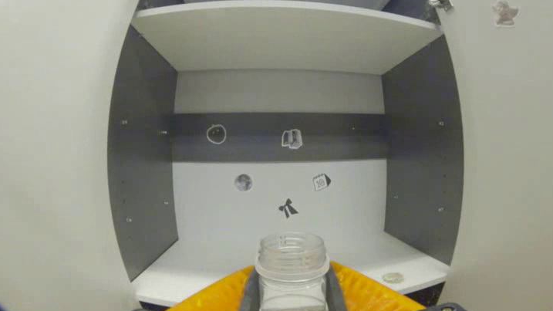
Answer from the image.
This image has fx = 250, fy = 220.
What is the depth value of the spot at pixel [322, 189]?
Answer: Roughly 58.1 centimetres
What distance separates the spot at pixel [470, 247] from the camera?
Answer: Roughly 26.1 centimetres
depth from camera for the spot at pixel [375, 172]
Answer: Roughly 58.8 centimetres
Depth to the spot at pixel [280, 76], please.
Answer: Roughly 57.0 centimetres
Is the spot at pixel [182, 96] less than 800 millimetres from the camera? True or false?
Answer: True
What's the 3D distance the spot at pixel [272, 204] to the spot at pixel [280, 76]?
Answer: Roughly 35.0 centimetres
